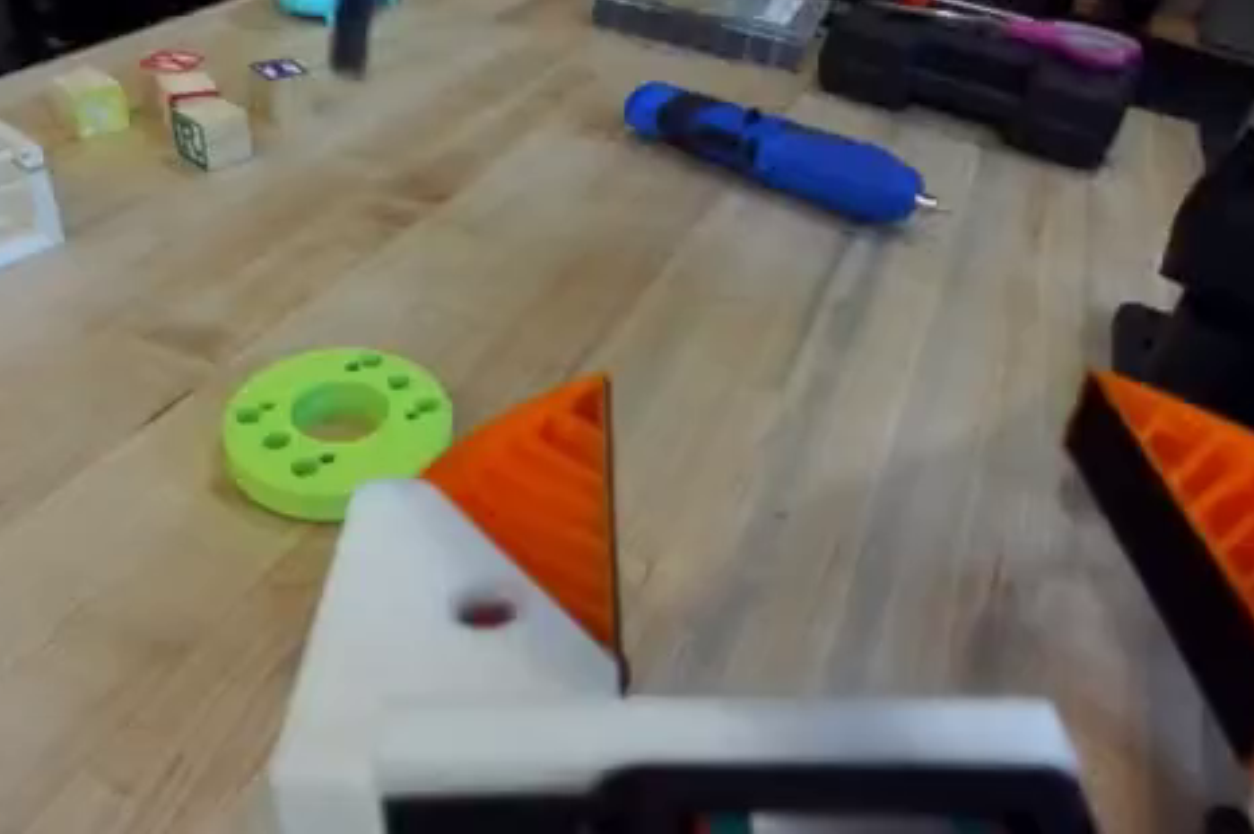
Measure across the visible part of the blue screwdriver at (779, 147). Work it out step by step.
Actual span: about 4.6 cm
Edge pixels: (767, 189), (788, 119)
Span in the image = sqrt((788 - 767)^2 + (189 - 119)^2) = 73 px
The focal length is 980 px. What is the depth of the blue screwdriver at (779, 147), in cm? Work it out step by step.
Depth = focal length * actual span / span in the image = 980 * 4.6 / 73 = 61.8 cm
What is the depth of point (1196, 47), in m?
1.675
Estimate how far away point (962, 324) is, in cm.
54.3
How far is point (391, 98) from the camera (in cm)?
68.8
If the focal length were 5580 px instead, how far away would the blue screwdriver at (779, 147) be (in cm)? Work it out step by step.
Depth = focal length * actual span / span in the image = 5580 * 4.6 / 73 = 351.6 cm
